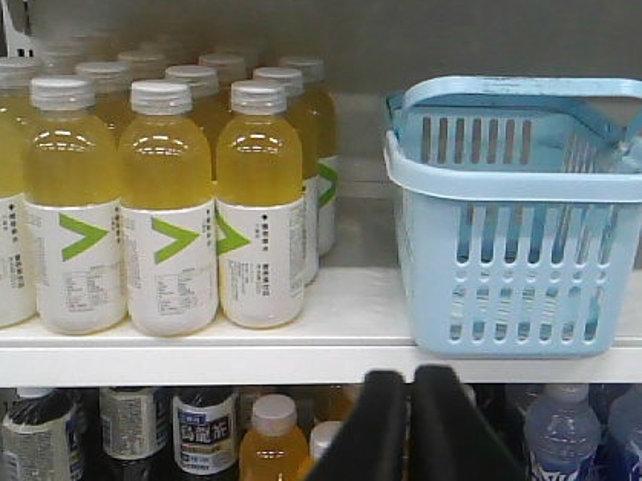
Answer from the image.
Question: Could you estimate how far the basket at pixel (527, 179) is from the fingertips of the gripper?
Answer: 37.5 centimetres.

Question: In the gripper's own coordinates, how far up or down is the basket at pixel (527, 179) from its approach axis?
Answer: 7.4 centimetres down.

